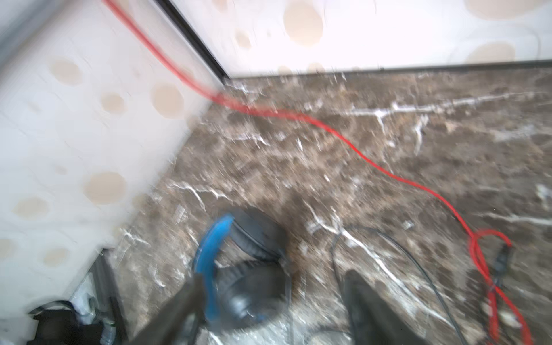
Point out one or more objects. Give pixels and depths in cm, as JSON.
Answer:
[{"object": "black headphones", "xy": [247, 269], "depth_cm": 24.6}]

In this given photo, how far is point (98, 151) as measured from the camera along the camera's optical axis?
59.1 cm

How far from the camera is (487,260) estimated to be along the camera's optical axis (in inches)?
8.33

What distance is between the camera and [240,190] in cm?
44.9

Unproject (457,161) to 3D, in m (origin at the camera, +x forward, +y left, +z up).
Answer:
(0.266, -0.250, 0.012)

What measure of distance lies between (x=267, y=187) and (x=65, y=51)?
62.3 centimetres

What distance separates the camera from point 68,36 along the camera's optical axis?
0.496 metres

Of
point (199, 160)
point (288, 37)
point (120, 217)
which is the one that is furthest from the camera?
point (120, 217)

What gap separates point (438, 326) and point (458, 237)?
0.096 metres

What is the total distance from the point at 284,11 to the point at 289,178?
0.364m

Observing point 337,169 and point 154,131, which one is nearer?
point 337,169

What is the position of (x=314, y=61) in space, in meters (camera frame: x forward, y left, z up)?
(0.517, -0.103, 0.271)

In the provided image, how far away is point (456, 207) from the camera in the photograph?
245 mm

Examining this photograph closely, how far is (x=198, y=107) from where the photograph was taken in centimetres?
77.7

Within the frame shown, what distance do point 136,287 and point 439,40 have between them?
0.810 m

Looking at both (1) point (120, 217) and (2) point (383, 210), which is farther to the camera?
(1) point (120, 217)

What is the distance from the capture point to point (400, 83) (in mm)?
365

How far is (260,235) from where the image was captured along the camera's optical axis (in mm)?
265
